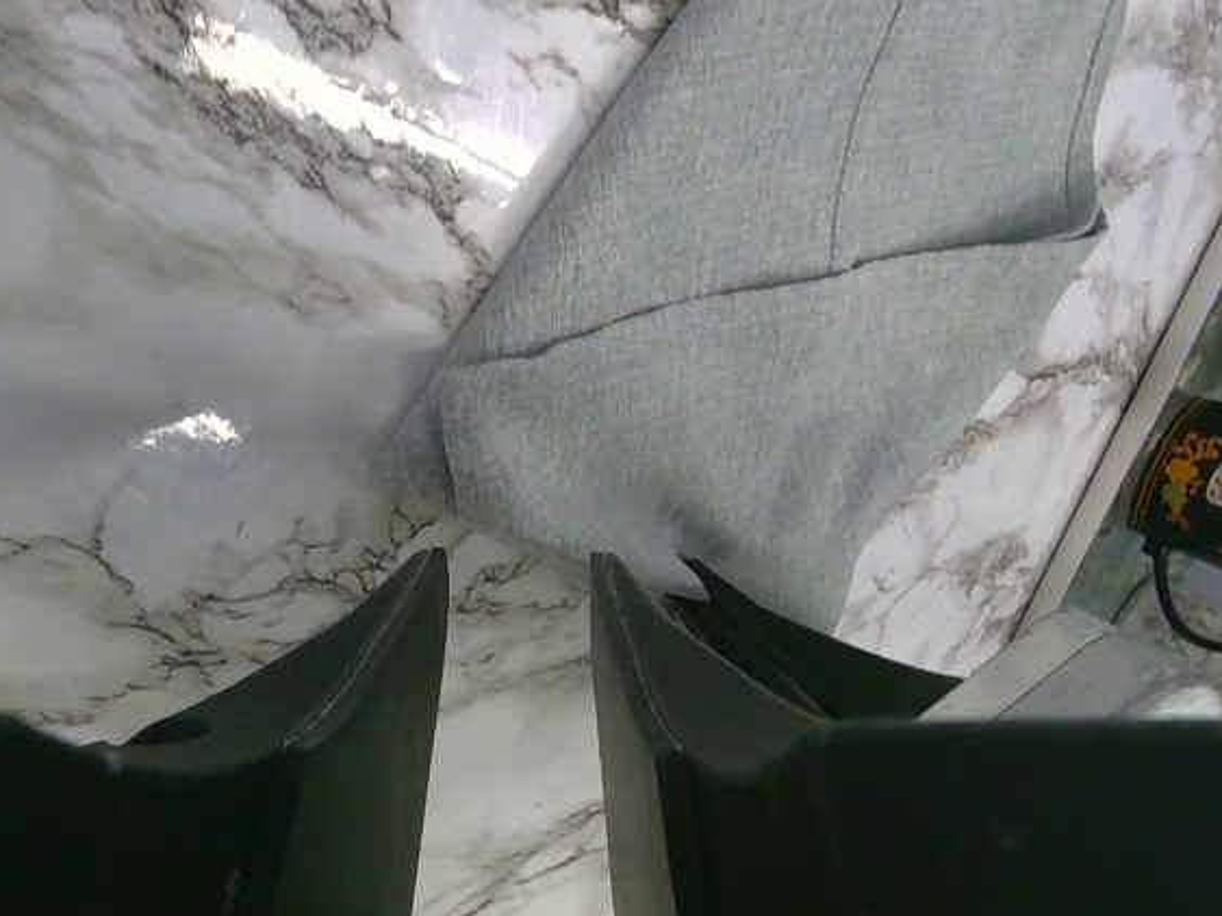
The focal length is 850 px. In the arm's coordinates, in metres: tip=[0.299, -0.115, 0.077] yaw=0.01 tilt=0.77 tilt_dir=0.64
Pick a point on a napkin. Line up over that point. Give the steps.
Napkin: at (786, 257)
Going straight down, the gripper lands at: (355, 449)
Gap right in the picture ≈ 0.142 m
Gap up in the picture ≈ 0.025 m
Picture right, in the arm's axes = (cos(yaw), sin(yaw)) = (cos(0.01), sin(0.01)) = (1.000, 0.010)
Picture up, in the arm's axes = (-sin(yaw), cos(yaw)) = (-0.010, 1.000)
Move = gap right · picture right + gap up · picture up = 0.142 · (1.000, 0.010) + 0.025 · (-0.010, 1.000) = (0.142, 0.026) m
Target = tip + move = (0.299, -0.115) + (0.142, 0.026) = (0.441, -0.089) m
Distance to move = √(0.142² + 0.026²) = 0.144 m
Lined up already (within 0.02 m)? 0.144 ≥ 0.02, so no
